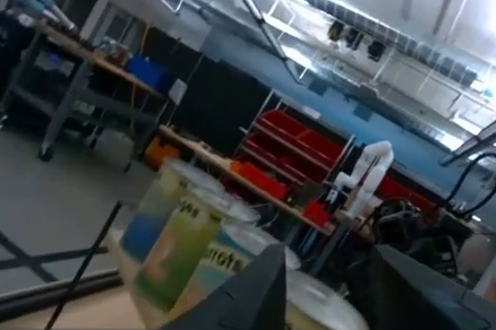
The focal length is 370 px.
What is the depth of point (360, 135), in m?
4.21
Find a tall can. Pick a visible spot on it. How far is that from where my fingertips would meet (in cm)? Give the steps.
Where the fingertips would meet: pixel (334, 263), depth ≈ 11.0 cm
Tall can: pixel (205, 206), depth ≈ 30.3 cm
Forward = object depth - fingertip depth = 30.3 - 11.0 = 19.3 cm
Right of the fingertips ≈ -8.8 cm
Down from the fingertips ≈ -1.3 cm
Total distance = √(forward² + right² + down²) = √(19.3² + (-8.8)² + (-1.3)²) = 21.3 cm
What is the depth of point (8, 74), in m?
3.02
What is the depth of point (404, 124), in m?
4.13
